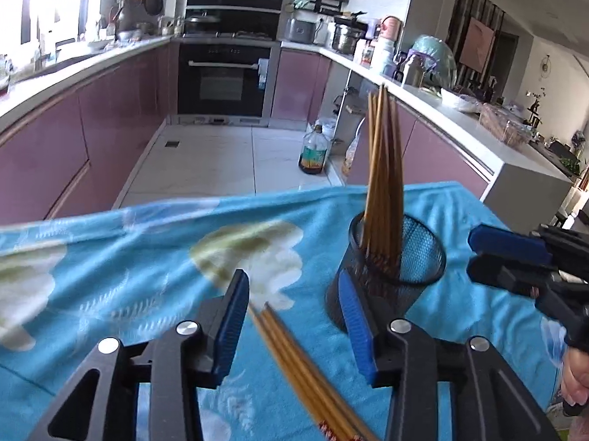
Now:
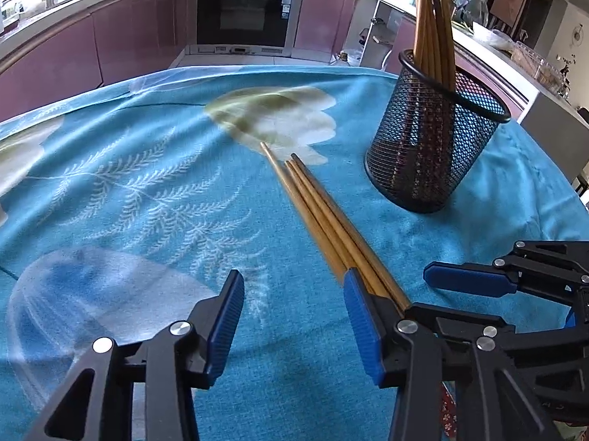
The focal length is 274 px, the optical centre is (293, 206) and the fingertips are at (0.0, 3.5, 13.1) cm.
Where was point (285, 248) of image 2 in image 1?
[264, 381]
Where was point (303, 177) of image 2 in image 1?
[275, 325]
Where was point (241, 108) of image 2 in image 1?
[221, 255]
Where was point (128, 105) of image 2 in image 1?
[123, 247]
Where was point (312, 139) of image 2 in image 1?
[281, 283]
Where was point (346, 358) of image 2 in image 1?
out of view
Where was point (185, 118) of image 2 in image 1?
[175, 264]
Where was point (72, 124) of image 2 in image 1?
[76, 257]
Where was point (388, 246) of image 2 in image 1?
[340, 372]
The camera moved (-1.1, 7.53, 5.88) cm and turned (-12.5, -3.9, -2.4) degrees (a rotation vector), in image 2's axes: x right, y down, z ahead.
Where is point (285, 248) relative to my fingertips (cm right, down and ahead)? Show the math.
In image 1: (264, 381)
Lens distortion: too large to triangulate
Depth ≈ 15.9 cm
Right of the camera = (x − centre x) × depth ÷ focal length = (285 − 293) × 15.9 ÷ 274 = -0.5 cm
Down from the camera = (y − centre y) × depth ÷ focal length = (248 − 206) × 15.9 ÷ 274 = 2.4 cm
Offset = (right, down, depth) − fingertips = (-0.5, 2.4, 15.9) − (0.0, 3.5, 13.1) = (-0.5, -1.1, 2.8) cm
If I closed now, would that point be between the fingertips? no
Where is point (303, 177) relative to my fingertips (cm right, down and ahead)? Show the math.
In image 1: (275, 325)
Lens distortion: too large to triangulate
Depth ≈ 19.6 cm
Right of the camera = (x − centre x) × depth ÷ focal length = (303 − 293) × 19.6 ÷ 274 = 0.7 cm
Down from the camera = (y − centre y) × depth ÷ focal length = (177 − 206) × 19.6 ÷ 274 = -2.1 cm
Offset = (right, down, depth) − fingertips = (0.7, -2.1, 19.6) − (0.0, 3.5, 13.1) = (0.7, -5.6, 6.5) cm
If I closed now, would that point be between the fingertips? no
